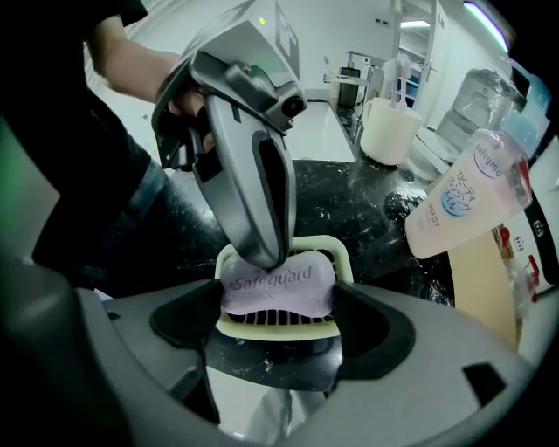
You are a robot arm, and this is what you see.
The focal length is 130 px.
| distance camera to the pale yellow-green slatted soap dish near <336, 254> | 11.7 centimetres. |
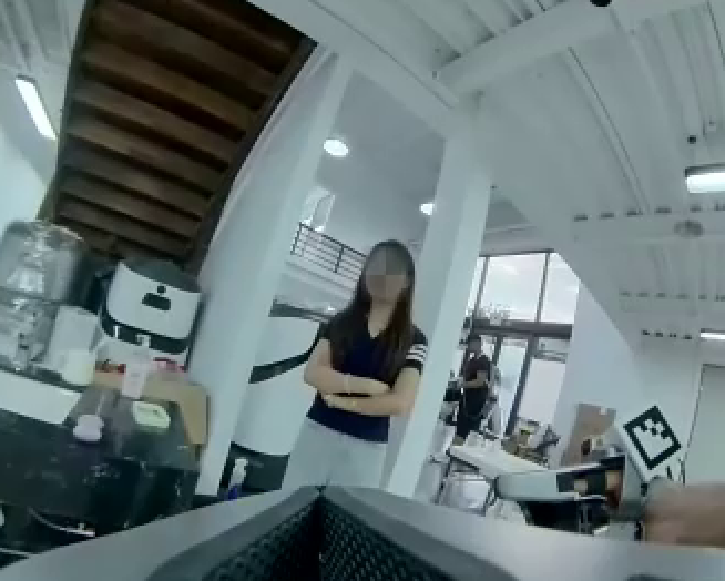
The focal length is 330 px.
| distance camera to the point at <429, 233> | 198.0 centimetres. |
